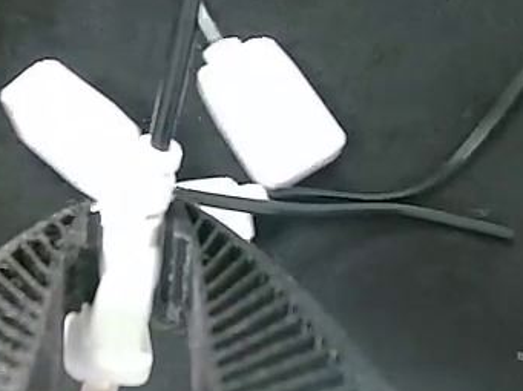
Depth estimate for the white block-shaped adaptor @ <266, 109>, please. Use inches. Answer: 9.3 inches
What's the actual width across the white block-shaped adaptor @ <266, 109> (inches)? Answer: 1.4 inches
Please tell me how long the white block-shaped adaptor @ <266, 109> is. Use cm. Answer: 5.7 centimeters
